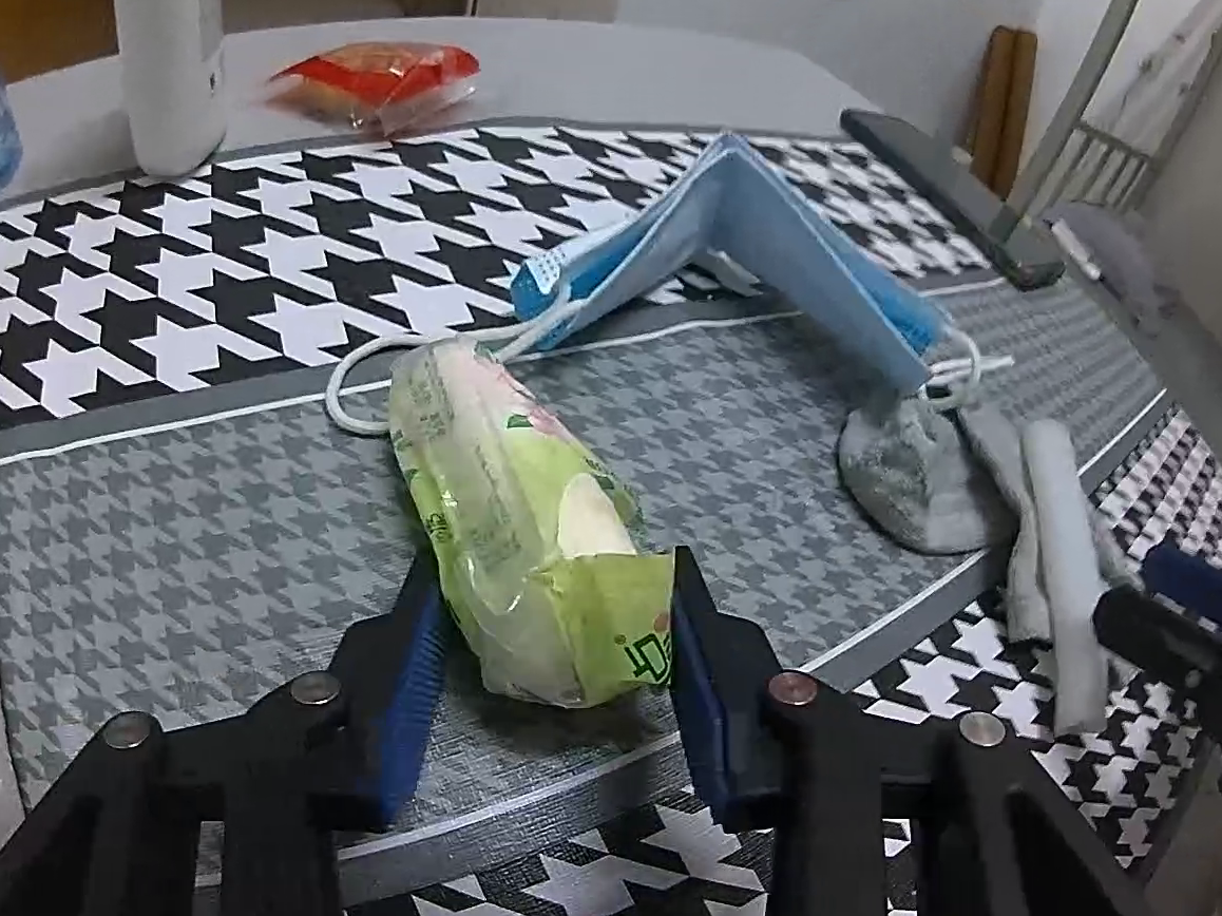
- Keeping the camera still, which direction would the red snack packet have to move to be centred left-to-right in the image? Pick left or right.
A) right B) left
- A) right
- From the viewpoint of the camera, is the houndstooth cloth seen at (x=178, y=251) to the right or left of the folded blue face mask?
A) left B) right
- A) left
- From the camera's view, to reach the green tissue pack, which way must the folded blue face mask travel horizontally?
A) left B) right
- A) left
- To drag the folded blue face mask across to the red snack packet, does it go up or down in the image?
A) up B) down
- A) up
